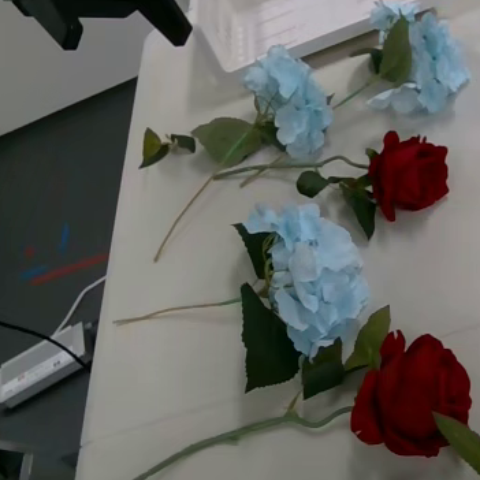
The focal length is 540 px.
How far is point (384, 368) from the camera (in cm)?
39.6
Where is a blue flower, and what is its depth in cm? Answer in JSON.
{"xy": [319, 286], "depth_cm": 46.5}
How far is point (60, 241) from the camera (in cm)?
211.9
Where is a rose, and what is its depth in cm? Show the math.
Position in the image: (398, 404)
Edges: (396, 452), (436, 339)
Size in pixels = √((436 - 396)² + (452 - 339)²) = 120 px
True size ≈ 8.6 cm
Distance = focal length × true size / size in pixels = 540 × 8.6 / 120 = 38.7 cm
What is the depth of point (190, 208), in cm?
68.9
